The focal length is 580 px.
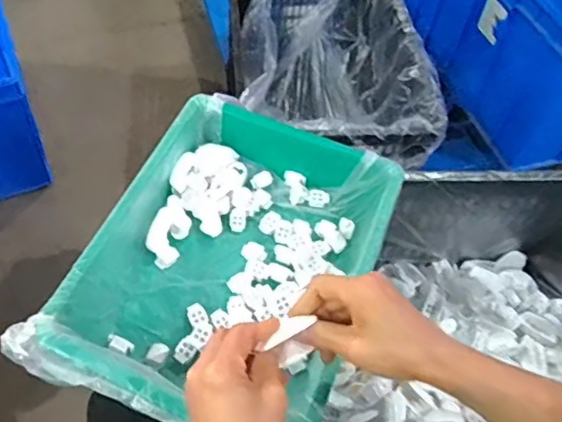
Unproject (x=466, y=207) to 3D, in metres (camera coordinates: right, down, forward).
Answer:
(0.245, -0.006, 0.804)

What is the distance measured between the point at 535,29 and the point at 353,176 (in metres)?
0.781

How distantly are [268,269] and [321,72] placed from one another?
0.855 m

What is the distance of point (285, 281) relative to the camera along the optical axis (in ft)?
2.095

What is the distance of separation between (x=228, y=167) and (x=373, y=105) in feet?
2.252

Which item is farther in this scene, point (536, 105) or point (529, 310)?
point (536, 105)

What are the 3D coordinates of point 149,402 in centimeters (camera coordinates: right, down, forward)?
(-11.3, 16.2, 49.4)

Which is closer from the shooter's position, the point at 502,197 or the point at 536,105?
the point at 502,197

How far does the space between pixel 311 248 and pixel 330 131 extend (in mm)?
376

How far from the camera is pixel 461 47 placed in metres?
1.472

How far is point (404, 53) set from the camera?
1145mm

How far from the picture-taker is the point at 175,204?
0.661 metres

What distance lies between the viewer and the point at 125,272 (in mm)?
619

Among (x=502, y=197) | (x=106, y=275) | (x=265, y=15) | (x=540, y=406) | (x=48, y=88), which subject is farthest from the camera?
(x=48, y=88)

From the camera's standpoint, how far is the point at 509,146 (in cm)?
167.5

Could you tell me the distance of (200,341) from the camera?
57.7 cm

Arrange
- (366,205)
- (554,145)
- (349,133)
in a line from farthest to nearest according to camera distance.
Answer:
(554,145) → (349,133) → (366,205)

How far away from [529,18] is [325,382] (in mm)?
998

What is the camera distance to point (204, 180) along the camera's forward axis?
0.675 meters

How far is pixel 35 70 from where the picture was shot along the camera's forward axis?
1.549m

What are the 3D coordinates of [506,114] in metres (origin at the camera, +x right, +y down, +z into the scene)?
(0.581, -0.253, 1.558)

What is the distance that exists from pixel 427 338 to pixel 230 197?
32.7 cm
